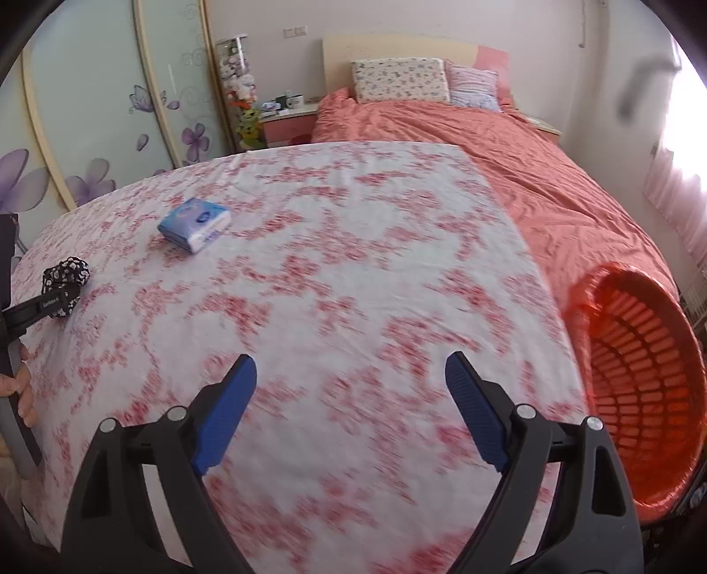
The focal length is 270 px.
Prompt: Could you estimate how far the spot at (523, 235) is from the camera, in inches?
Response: I'd say 23.2in.

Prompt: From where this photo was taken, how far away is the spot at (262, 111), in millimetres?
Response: That's 1614mm.

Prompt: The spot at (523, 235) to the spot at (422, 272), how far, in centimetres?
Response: Approximately 57.1cm.

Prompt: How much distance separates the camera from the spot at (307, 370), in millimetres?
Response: Roughly 149mm.

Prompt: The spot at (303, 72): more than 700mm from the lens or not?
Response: yes

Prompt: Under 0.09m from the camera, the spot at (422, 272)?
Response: no

